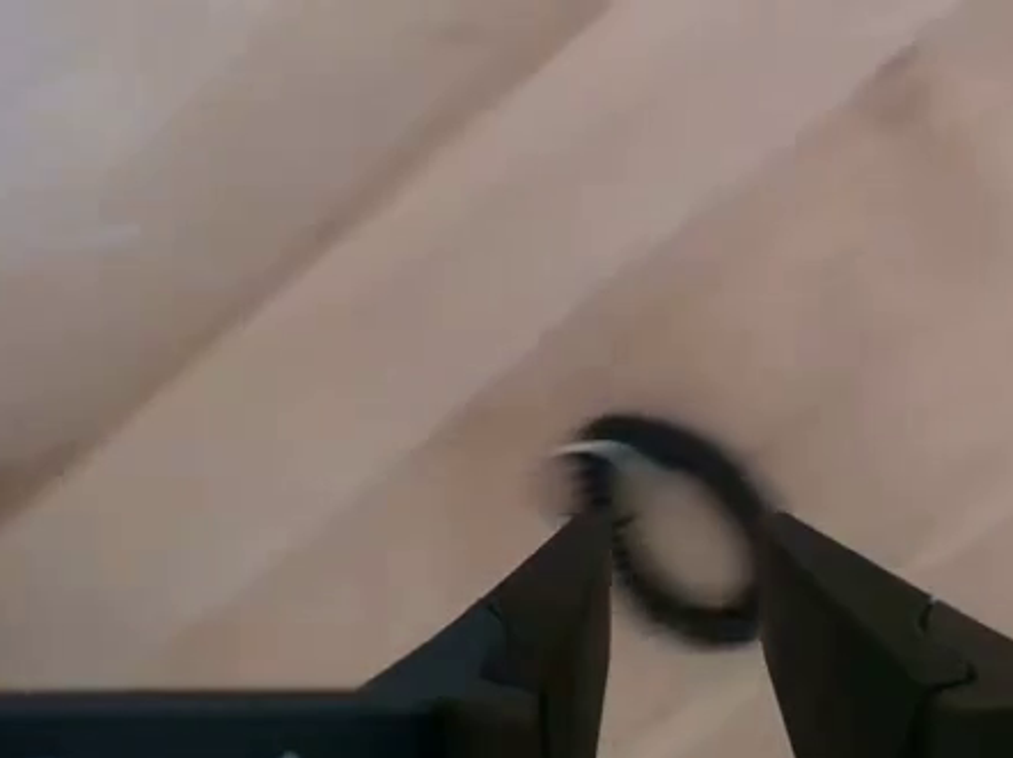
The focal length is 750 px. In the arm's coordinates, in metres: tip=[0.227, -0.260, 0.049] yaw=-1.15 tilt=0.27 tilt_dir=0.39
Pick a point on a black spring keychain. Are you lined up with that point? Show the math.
Black spring keychain: at (711, 626)
Spot straight below the gripper: (662, 483)
Offset right in the image: about 0.011 m
Offset up in the image: about -0.034 m
Image right, in the arm's axes = (cos(yaw), sin(yaw)) = (cos(-1.15), sin(-1.15)) = (0.408, -0.913)
Image up, in the arm's axes = (-sin(yaw), cos(yaw)) = (0.913, 0.408)
Move = offset right * image right + offset up * image up = 0.011 * (0.408, -0.913) + (-0.034) * (0.913, 0.408) = (-0.027, -0.024) m
New position = tip + move = (0.227, -0.260) + (-0.027, -0.024) = (0.200, -0.284) m
Length of the move = sqrt((-0.027)^2 + (-0.024)^2) = 0.036 m
Lined up (within 0.02 m)? 0.036 >= 0.02, so no
